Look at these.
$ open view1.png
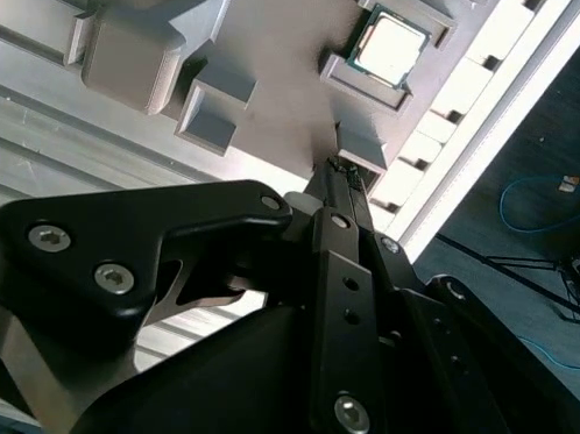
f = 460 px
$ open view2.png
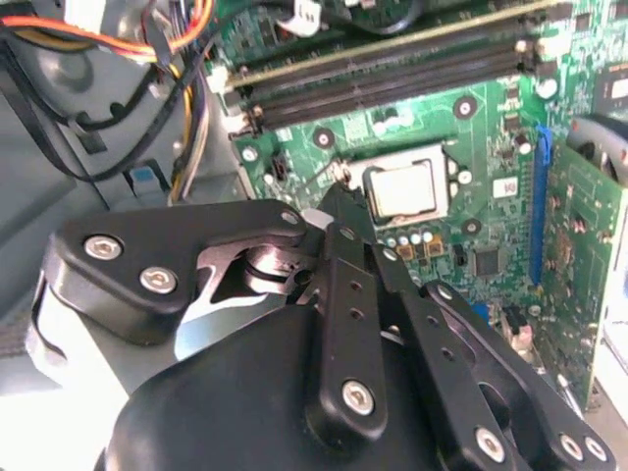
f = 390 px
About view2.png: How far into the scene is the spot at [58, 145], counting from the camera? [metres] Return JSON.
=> {"result_m": 0.241}
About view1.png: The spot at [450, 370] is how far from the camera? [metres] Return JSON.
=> {"result_m": 0.080}
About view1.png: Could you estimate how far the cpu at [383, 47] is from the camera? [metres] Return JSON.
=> {"result_m": 0.267}
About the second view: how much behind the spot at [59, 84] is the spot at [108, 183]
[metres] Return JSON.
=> {"result_m": 0.034}
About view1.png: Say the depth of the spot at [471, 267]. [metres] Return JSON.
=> {"result_m": 1.407}
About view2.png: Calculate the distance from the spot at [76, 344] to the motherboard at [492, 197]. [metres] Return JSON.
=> {"result_m": 0.221}
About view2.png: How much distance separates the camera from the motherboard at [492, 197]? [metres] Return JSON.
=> {"result_m": 0.228}
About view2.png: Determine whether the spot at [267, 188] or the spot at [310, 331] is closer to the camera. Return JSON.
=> {"result": "spot at [310, 331]"}
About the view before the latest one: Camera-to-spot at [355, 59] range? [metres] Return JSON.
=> {"result_m": 0.273}
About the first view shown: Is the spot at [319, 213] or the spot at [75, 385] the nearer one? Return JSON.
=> {"result": "spot at [75, 385]"}
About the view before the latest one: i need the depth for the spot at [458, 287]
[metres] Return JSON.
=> {"result_m": 0.121}
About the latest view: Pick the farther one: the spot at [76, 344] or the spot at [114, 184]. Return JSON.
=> {"result": "spot at [114, 184]"}
